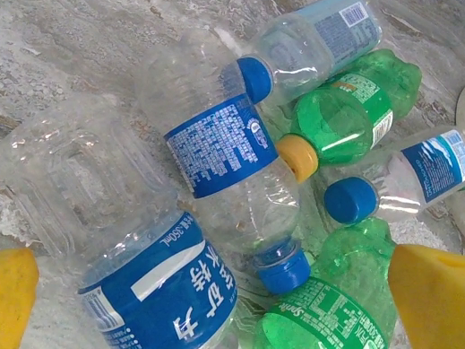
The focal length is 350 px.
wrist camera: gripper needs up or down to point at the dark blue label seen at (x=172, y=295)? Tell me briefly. It has to go down to point at the dark blue label seen at (x=172, y=295).
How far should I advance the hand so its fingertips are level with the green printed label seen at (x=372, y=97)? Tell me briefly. 16 centimetres or so.
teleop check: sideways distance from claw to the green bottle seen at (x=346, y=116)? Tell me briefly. From here, 9 centimetres to the right.
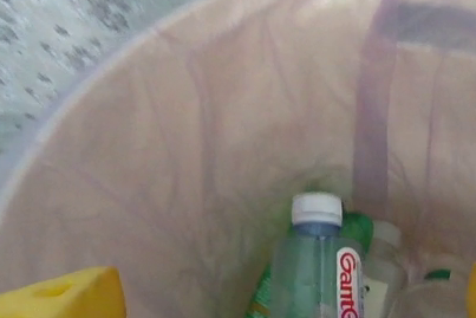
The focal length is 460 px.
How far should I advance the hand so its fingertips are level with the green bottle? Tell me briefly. 20 centimetres or so.
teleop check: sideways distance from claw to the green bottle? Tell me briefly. From here, 5 centimetres to the right.
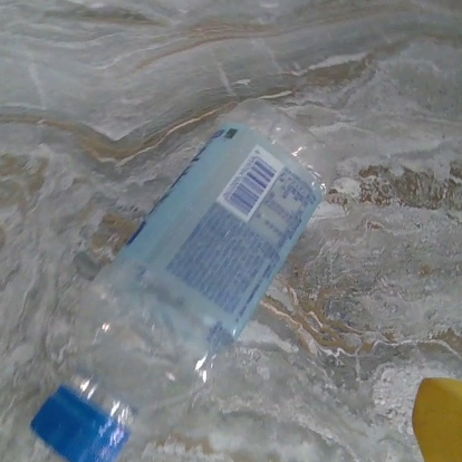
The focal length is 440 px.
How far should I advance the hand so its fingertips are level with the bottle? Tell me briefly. 6 centimetres or so.
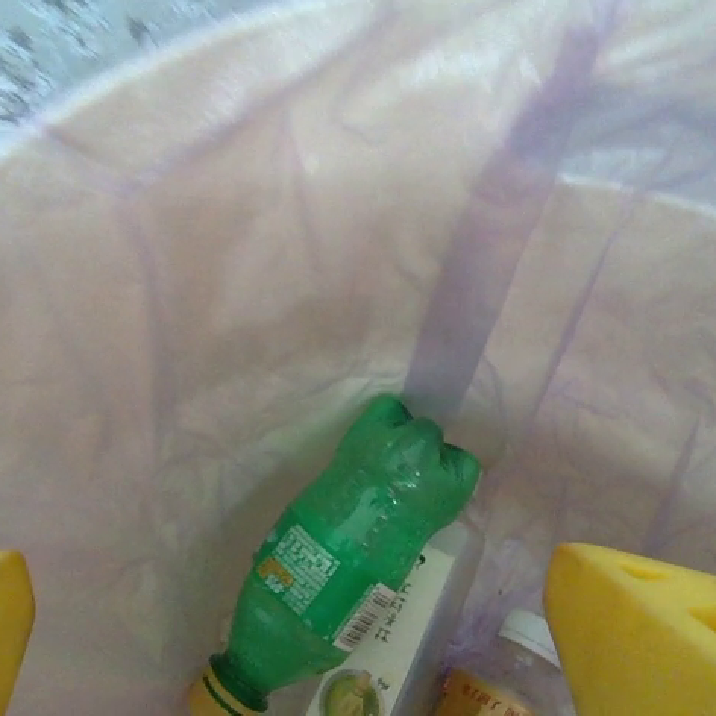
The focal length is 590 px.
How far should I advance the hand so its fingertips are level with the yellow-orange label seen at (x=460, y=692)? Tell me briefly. 12 centimetres or so.
